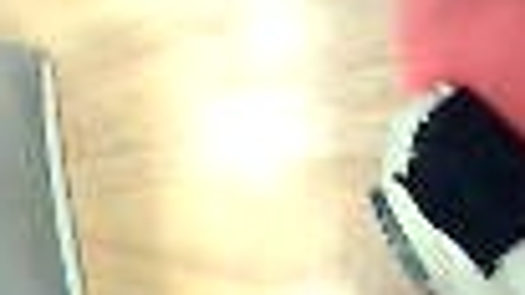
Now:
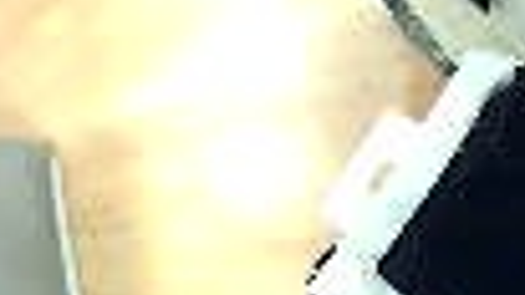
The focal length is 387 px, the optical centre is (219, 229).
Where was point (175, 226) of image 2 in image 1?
[197, 143]
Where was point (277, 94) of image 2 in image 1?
out of view
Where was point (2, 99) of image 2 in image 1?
out of view
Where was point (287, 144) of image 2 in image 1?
[358, 33]
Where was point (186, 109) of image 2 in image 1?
out of view
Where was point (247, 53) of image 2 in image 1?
out of view
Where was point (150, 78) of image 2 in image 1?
out of view
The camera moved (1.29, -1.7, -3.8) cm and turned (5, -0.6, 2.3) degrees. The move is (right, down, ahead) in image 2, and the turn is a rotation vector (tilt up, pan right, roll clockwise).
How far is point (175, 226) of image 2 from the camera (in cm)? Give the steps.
In image 1: (197, 143)
Lens distortion: small
Without the rotation = (197, 143) rotated by (-5, 0.6, -2.3) degrees = (199, 179)
Shift in y = 179 - 226 = -47 px
Pixels from centre = 179 - 229 = -50 px
Depth = (focal length × move down - pixels from centre × move ahead) / shift = (387 × (-1.7) - (-50) × (-3.8)) / (-47) = (-657.9 - 190) / (-47) = -847.9 / (-47) = 18.0 cm
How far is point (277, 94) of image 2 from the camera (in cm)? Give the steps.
In image 1: out of view, so can't triangulate
Depth ≈ 14.0 cm
